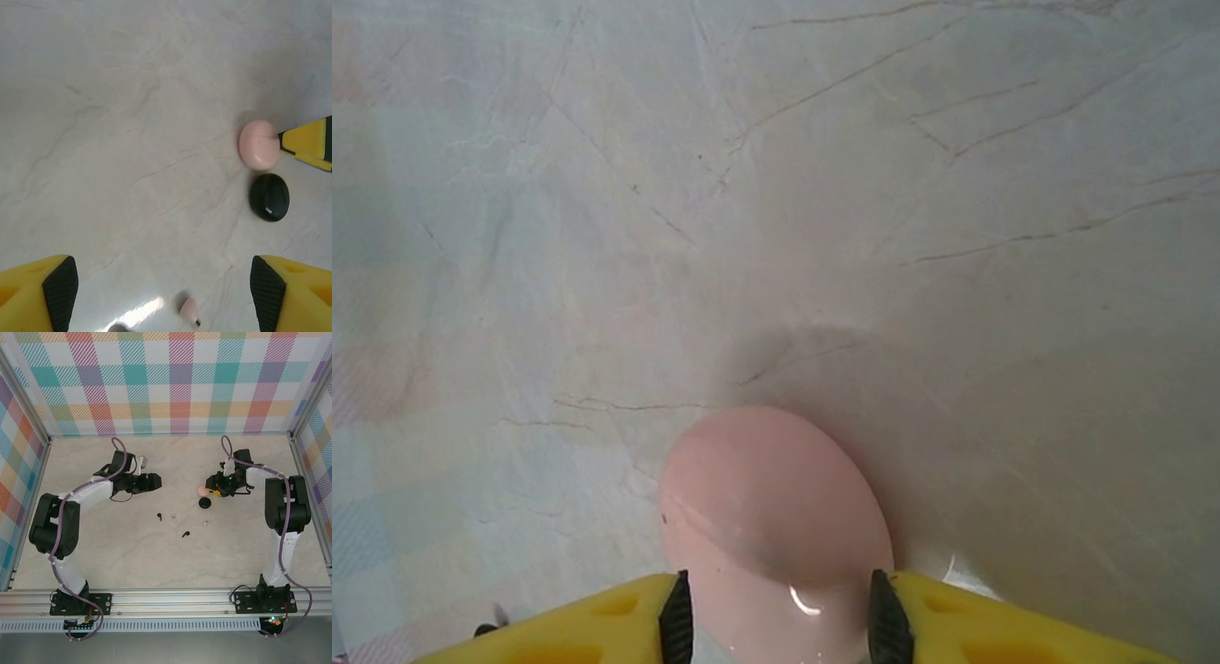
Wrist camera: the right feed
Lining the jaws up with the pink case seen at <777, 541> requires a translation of 0.0 cm left and 0.8 cm up.
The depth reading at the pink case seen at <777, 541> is 9.4 cm.
